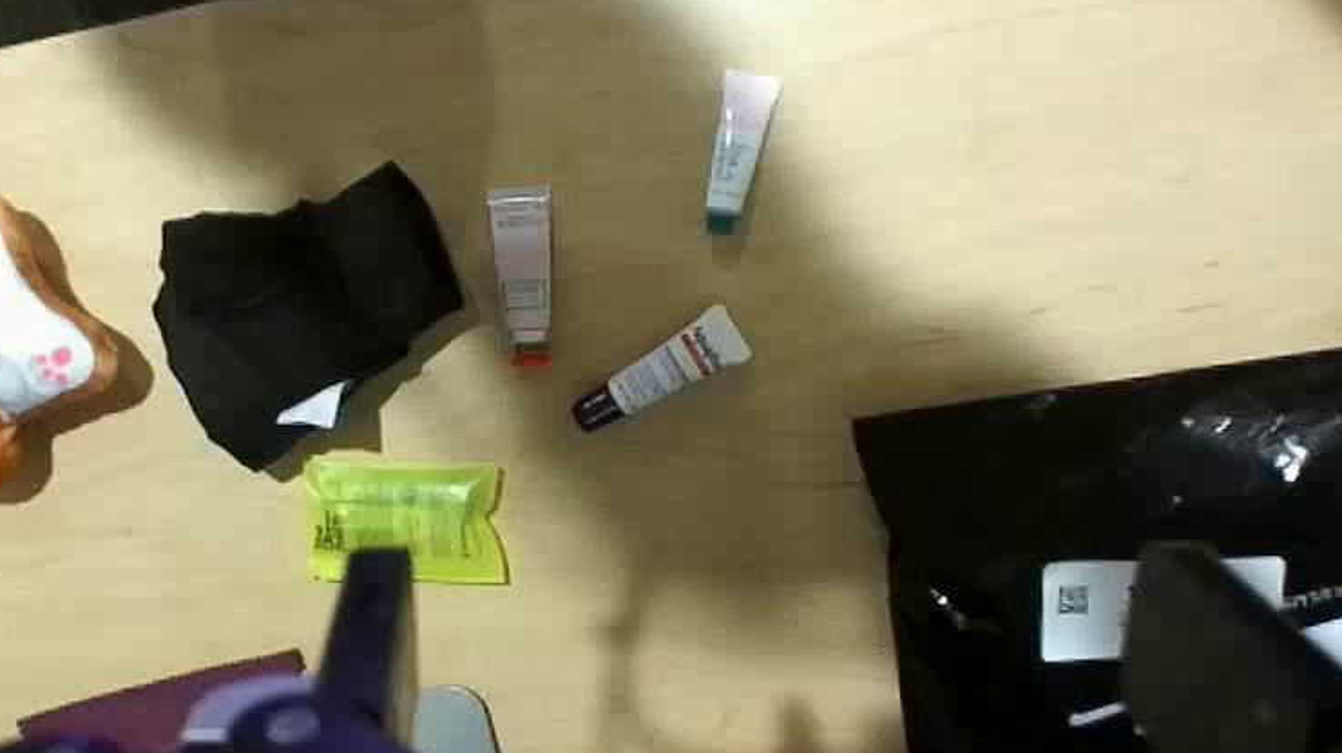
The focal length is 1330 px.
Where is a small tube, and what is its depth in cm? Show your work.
Pixel: (705, 346)
Edge pixels: (580, 425), (736, 330)
Span in the image = sqrt((736 - 580)**2 + (425 - 330)**2) = 183 px
True span ~ 8.3 cm
Depth = focal length * true span / span in the image = 1330 * 8.3 / 183 = 60.3 cm
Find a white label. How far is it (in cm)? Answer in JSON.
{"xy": [1082, 587], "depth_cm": 57.8}
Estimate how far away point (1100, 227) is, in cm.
56.6
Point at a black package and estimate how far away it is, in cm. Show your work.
Pixel: (310, 288)
Edge pixels: (167, 361), (452, 266)
Span in the image = sqrt((452 - 167)**2 + (361 - 266)**2) = 300 px
True span ~ 13.8 cm
Depth = focal length * true span / span in the image = 1330 * 13.8 / 300 = 61.2 cm
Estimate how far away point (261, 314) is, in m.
0.59
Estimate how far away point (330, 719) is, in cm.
11.7
